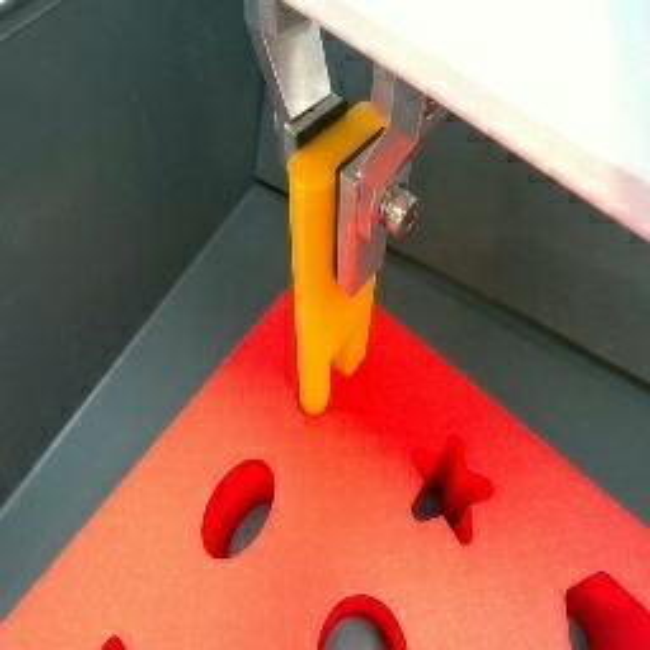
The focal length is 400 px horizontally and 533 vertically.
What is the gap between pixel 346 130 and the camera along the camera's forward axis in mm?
134

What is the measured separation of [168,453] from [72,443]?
0.335 feet

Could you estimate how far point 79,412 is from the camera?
0.840ft

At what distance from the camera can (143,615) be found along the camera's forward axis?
15.8 cm

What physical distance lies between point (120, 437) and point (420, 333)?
202 millimetres

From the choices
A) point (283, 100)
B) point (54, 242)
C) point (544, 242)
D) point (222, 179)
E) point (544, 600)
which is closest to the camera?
point (283, 100)

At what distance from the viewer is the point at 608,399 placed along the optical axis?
9.69 inches

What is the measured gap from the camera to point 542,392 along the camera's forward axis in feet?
0.821

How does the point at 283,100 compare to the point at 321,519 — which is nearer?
the point at 283,100

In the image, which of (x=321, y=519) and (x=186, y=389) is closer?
(x=321, y=519)

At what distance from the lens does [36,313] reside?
0.746ft

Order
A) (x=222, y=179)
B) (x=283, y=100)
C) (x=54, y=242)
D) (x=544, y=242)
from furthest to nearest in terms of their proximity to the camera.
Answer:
1. (x=222, y=179)
2. (x=544, y=242)
3. (x=54, y=242)
4. (x=283, y=100)

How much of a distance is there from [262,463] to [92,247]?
0.156 metres

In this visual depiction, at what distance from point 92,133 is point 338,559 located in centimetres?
22.5

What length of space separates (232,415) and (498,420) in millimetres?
129

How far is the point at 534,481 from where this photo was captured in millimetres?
176

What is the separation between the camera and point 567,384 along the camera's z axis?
25.2 centimetres

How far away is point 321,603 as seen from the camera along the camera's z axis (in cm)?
15.7

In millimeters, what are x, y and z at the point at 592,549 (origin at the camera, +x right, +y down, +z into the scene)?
(114, 70, 163)

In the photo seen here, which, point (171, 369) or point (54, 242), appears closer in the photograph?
point (54, 242)

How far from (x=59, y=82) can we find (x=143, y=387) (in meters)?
0.142

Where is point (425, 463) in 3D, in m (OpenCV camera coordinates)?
(0.051, 0.049, 0.188)

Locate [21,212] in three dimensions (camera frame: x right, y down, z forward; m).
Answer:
(-0.160, -0.046, 0.212)
